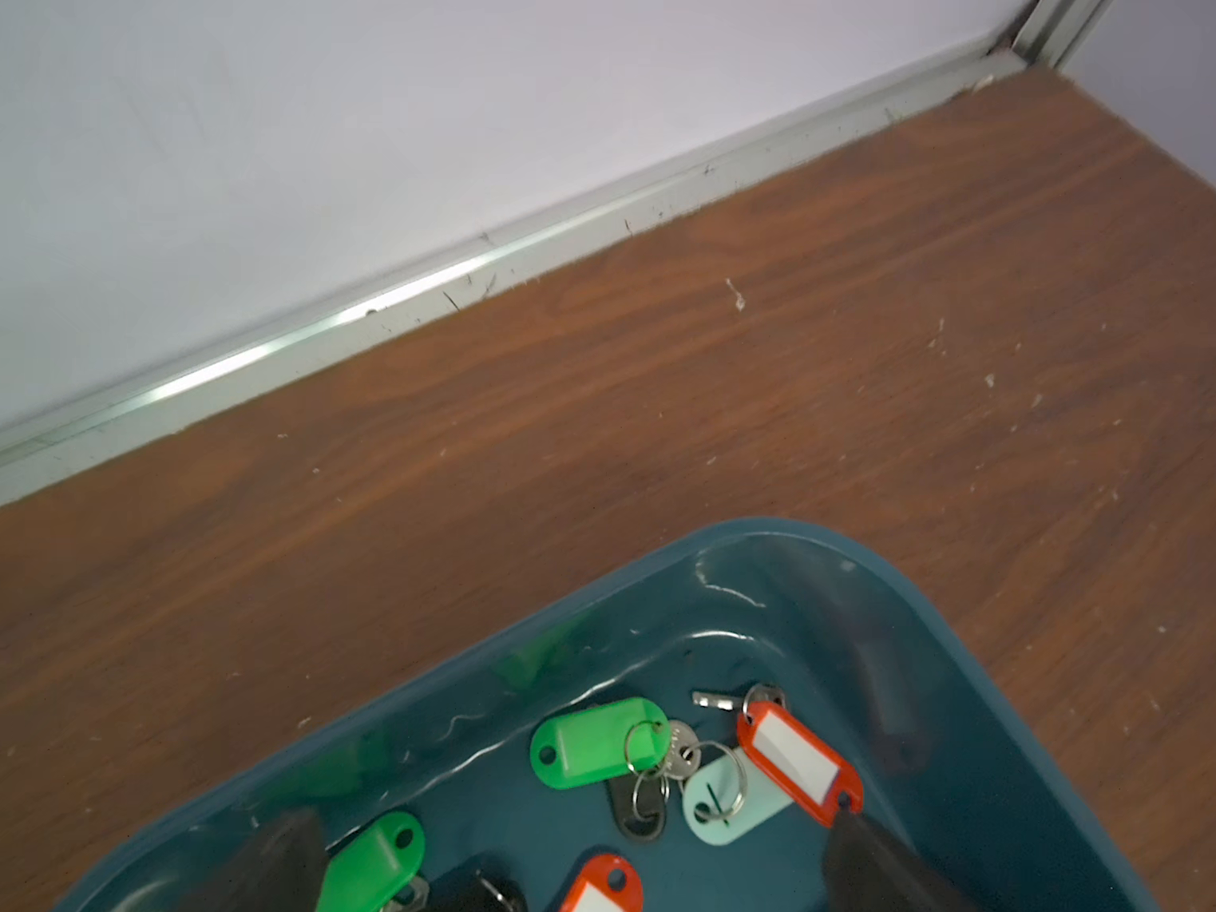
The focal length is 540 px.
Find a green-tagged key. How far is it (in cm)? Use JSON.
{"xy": [580, 743], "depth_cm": 18.5}
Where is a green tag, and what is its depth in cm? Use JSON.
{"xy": [378, 863], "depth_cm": 17.0}
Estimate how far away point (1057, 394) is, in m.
0.26
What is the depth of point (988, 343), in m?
0.27
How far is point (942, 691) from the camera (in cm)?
15.3
